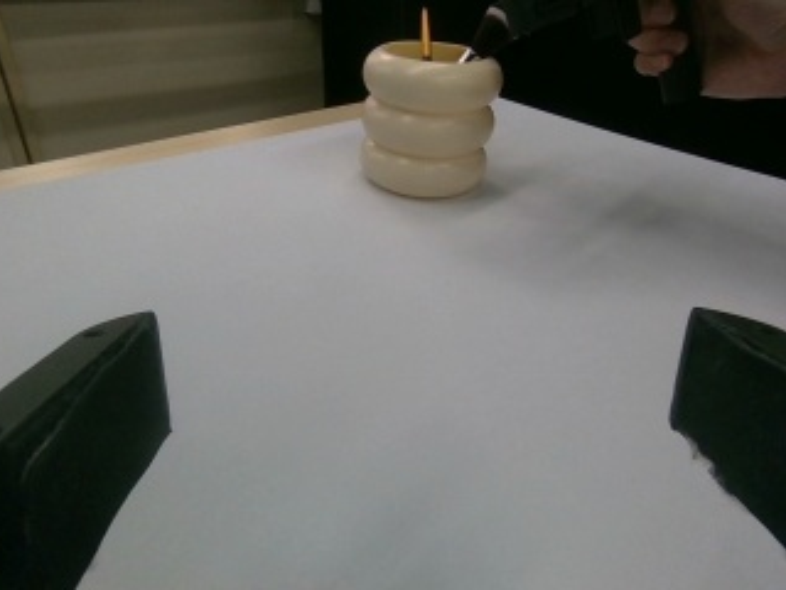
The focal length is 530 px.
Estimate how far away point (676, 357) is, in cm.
27.1
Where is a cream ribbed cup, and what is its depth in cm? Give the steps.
Location: (428, 121)
Endpoints: (365, 117), (493, 121)
Size in the image = √((493 − 365)² + (121 − 117)²) = 128 px
True size ≈ 9.4 cm
Distance from the camera = focal length × true size ÷ size in the image = 530 × 9.4 ÷ 128 = 38.9 cm
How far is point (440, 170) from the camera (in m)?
0.395
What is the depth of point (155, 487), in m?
0.192
